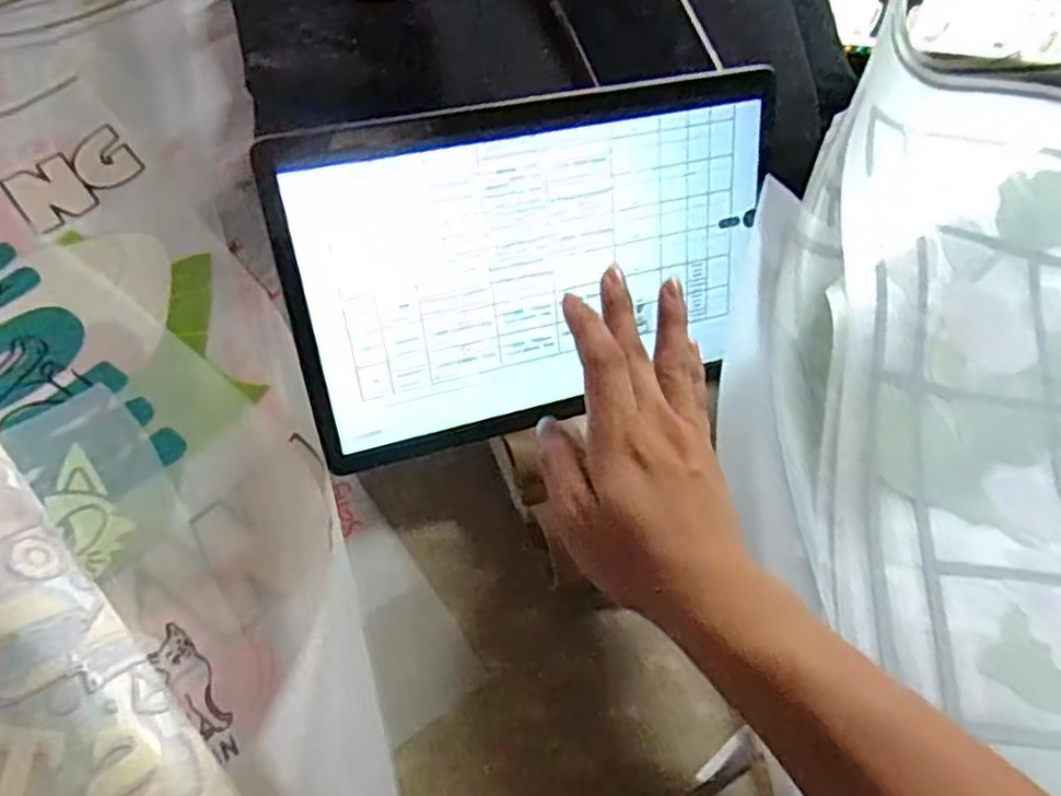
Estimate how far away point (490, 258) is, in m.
0.381
